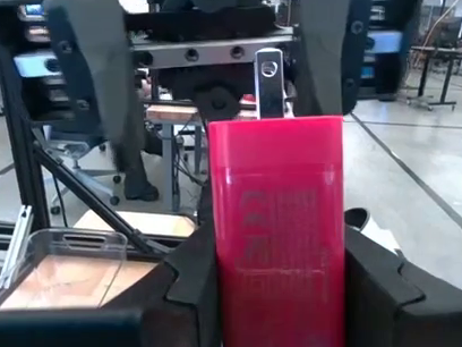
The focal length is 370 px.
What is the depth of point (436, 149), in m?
4.250
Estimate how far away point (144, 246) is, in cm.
73.3
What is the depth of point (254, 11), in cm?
16.3
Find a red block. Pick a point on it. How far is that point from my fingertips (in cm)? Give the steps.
Where the fingertips would meet: at (277, 232), depth ≈ 10.9 cm
Red block: at (277, 182), depth ≈ 7.4 cm
Forward = object depth - fingertip depth = 7.4 - 10.9 = -3.5 cm
Right of the fingertips ≈ -0.3 cm
Down from the fingertips ≈ -1.6 cm
Straight-line distance = sqrt(forward^2 + right^2 + down^2) = sqrt((-3.5)^2 + (-0.3)^2 + (-1.6)^2) = 3.9 cm
